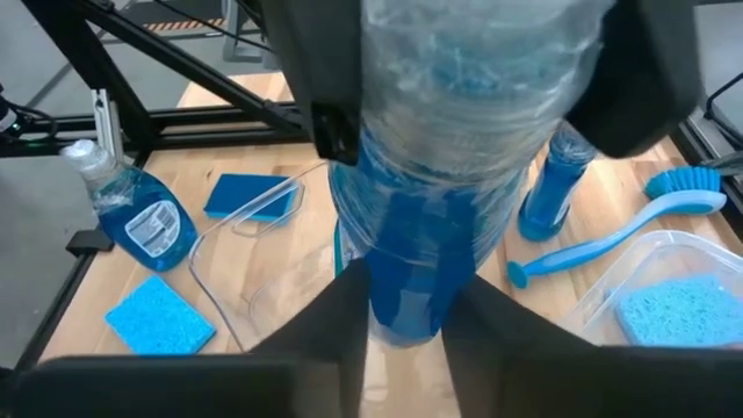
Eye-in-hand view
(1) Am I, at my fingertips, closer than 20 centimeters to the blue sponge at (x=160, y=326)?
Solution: No
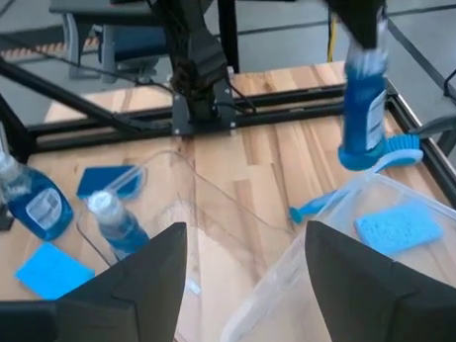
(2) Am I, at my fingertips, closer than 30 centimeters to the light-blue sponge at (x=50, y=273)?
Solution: No
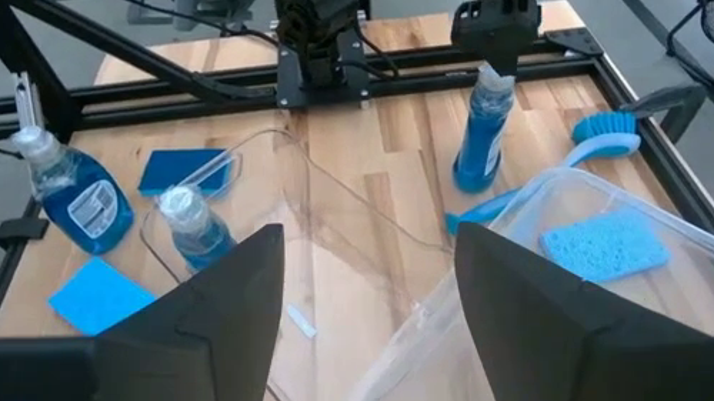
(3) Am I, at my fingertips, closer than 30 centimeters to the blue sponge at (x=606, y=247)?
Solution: No
